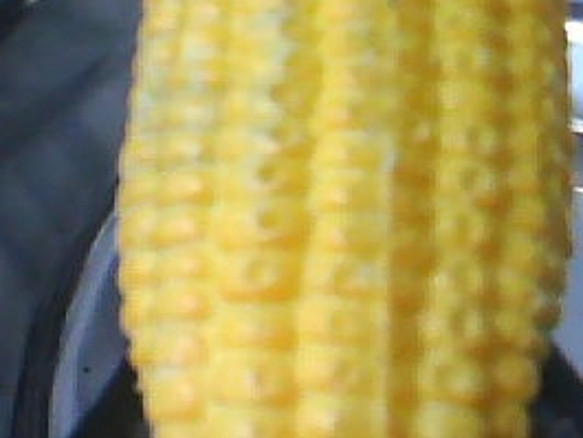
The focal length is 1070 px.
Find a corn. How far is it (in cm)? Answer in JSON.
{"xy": [350, 157], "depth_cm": 8.4}
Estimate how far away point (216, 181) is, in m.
0.09
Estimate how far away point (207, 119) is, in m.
0.09
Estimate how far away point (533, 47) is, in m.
0.09
